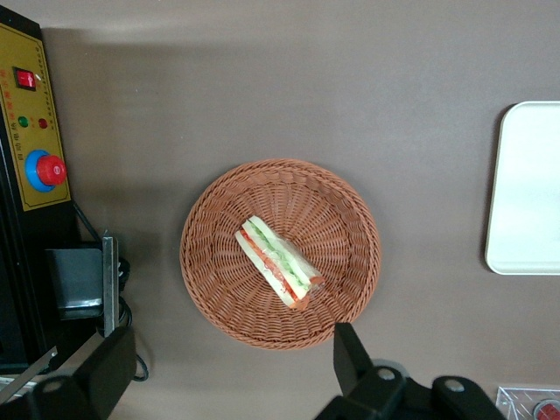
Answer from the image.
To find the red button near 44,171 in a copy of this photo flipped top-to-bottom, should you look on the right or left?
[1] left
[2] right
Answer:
1
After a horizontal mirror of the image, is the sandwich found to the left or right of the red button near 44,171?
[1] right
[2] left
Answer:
2
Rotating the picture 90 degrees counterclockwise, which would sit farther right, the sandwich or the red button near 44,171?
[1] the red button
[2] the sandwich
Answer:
2
